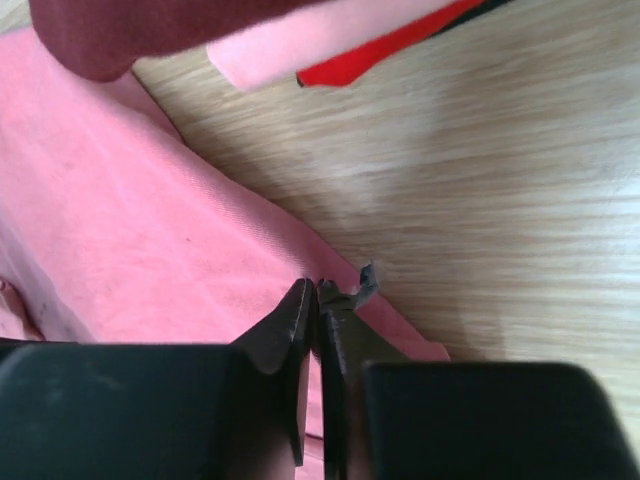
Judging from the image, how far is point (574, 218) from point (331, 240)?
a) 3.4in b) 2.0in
a
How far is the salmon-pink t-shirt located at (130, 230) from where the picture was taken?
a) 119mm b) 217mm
b
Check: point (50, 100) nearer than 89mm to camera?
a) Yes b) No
b
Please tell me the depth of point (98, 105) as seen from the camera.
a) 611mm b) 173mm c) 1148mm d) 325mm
b
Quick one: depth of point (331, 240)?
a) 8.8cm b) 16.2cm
b
